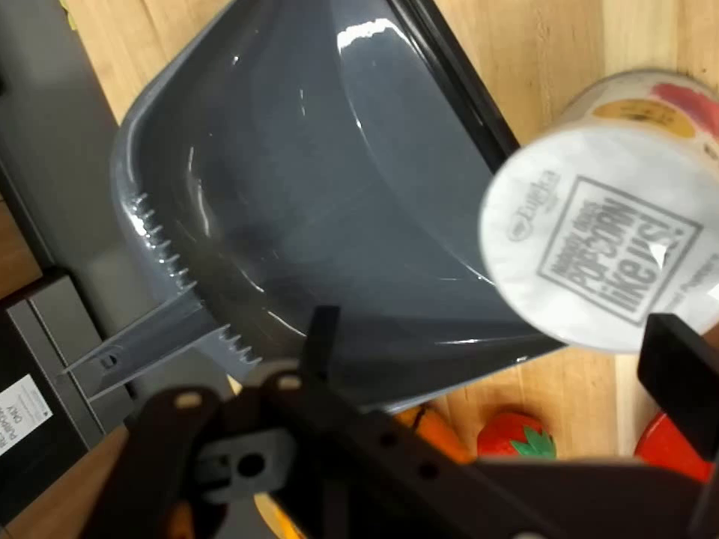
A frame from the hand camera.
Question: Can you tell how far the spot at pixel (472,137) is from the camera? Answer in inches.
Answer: 10.3 inches

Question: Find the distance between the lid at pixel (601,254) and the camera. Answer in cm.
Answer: 17.2 centimetres

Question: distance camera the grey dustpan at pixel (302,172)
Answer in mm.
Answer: 322 millimetres

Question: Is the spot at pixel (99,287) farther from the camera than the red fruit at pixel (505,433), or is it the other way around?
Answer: the spot at pixel (99,287)

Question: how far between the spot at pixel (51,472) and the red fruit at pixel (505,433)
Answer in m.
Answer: 2.171 metres

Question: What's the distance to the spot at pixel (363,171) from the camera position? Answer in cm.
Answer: 30.4 centimetres

